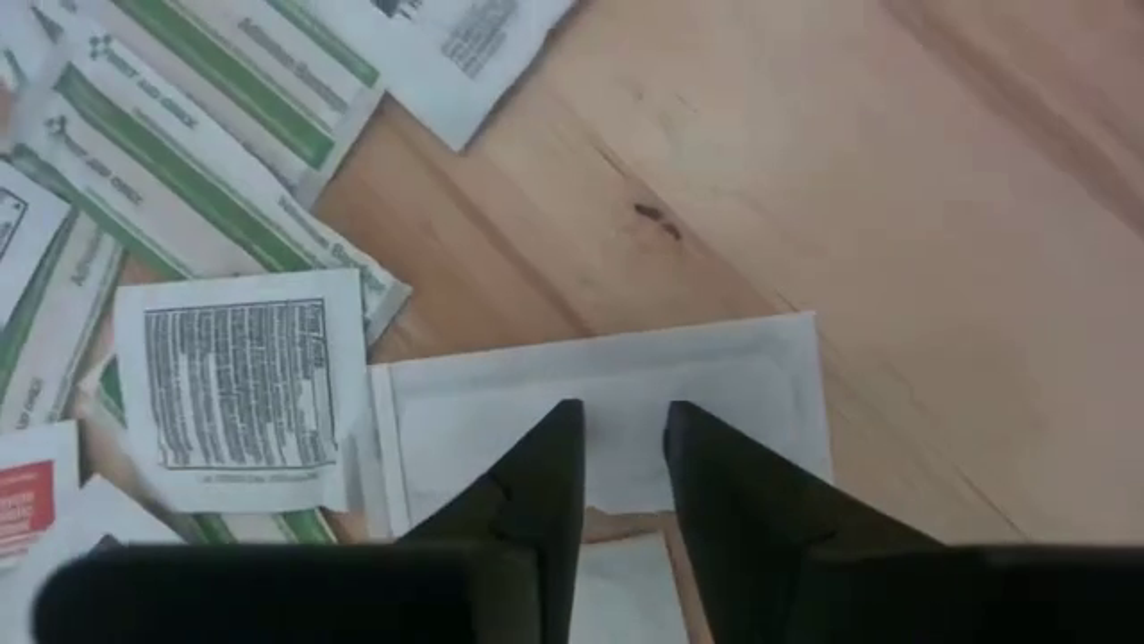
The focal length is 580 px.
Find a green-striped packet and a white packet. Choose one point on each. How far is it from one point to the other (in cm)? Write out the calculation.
Green-striped packet: pixel (45, 338), depth ≈ 12.4 cm
White packet: pixel (240, 347), depth ≈ 11.4 cm
Difference in the image plane ≈ 4.8 cm
Depth difference = 12.4 − 11.4 = 1.0 cm
Total distance = √(difference in the image plane² + depth difference²) = √(4.8² + 1.0²) = 4.9 cm
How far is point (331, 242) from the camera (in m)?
0.11
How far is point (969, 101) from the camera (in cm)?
9.4
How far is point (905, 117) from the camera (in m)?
0.10
